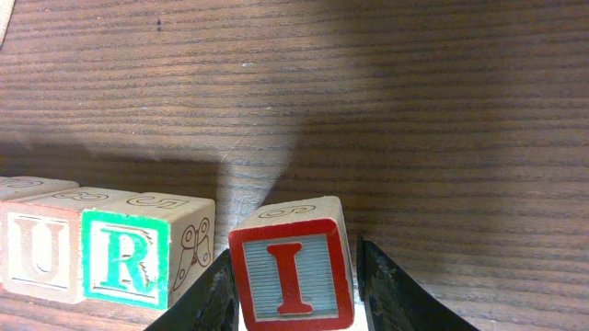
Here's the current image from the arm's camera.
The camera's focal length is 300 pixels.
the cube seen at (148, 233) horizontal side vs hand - Left.
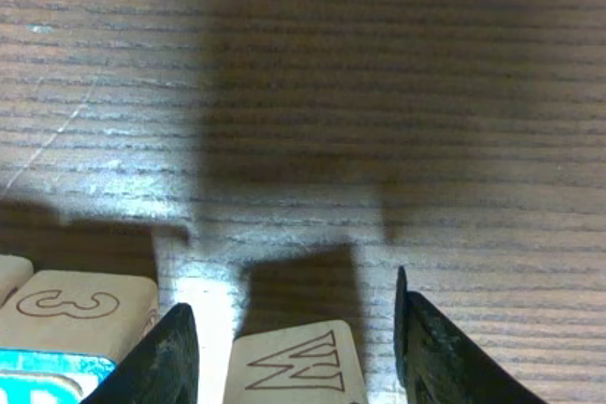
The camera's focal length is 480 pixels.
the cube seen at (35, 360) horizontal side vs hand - Left.
